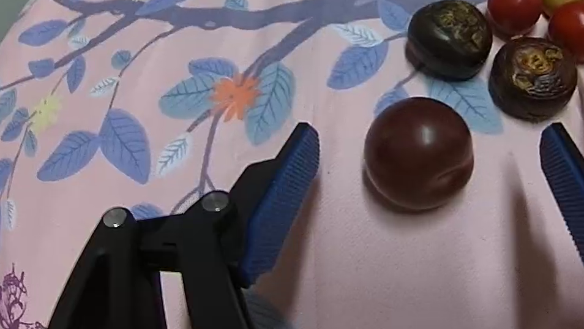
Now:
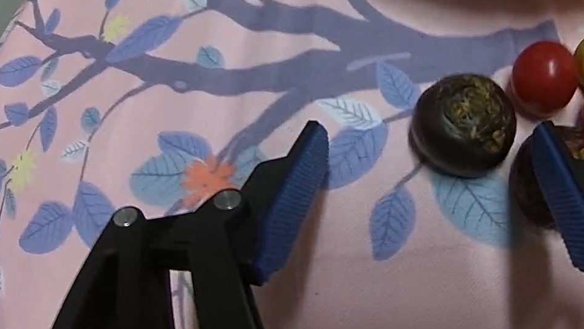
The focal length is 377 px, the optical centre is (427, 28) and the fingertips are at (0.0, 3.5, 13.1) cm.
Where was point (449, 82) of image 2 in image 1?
[436, 3]
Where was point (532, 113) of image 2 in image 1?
[505, 32]
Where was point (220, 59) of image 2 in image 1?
[245, 3]
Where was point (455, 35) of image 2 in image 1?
out of view
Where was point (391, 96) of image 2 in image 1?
[390, 23]
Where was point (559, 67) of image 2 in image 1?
out of view
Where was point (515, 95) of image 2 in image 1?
[491, 18]
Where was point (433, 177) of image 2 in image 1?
[426, 80]
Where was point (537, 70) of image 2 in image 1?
out of view
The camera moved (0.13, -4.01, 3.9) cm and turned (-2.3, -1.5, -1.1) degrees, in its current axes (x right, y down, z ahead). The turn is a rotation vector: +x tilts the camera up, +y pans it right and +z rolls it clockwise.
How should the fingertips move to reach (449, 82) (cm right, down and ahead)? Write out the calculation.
Same point in image 1: (436, 3)
Lens distortion: small
Corrected for the turn = (436, 3) rotated by (2.3, 1.5, 1.1) degrees = (447, -12)
Disparity in y = -12 - 82 = -94 px
Pixels from centre = -12 - 28 = -40 px
Depth = (focal length * move down - pixels from centre * move ahead) / disparity = (377 * (-4.01) - (-40) * 3.9) / (-94) = (-1511.77 - (-156)) / (-94) = -1355.77 / (-94) = 14.4 cm
Right of the camera = (x - centre x) * depth / focal length = (449 - 427) * 14.4 / 377 = 0.8 cm
Down from the camera = (y - centre y) * depth / focal length = (82 - 28) * 14.4 / 377 = 2.1 cm
From the fingertips = (right, down, depth) - fingertips = (0.8, 2.1, 14.4) - (0.0, 3.5, 13.1) = (0.8, -1.4, 1.3) cm
Would closing now pinch that exact spot? no
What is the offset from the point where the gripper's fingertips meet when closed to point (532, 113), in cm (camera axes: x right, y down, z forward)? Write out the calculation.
Same point in image 1: (505, 32)
Lens distortion: small
Corrected for the turn = (505, 32) rotated by (2.3, 1.5, 1.1) degrees = (515, 18)
Disparity in y = 18 - 113 = -95 px
Pixels from centre = 18 - 28 = -10 px
Depth = (focal length * move down - pixels from centre * move ahead) / disparity = (377 * (-4.01) - (-10) * 3.9) / (-95) = (-1511.77 - (-39)) / (-95) = -1472.77 / (-95) = 15.5 cm
Right of the camera: about 4.5 cm
Down from the camera: about 3.7 cm
From the fingertips = (right, down, depth) - fingertips = (4.5, 3.7, 15.5) - (0.0, 3.5, 13.1) = (4.5, 0.2, 2.4) cm
Would closing now pinch that exact spot? no
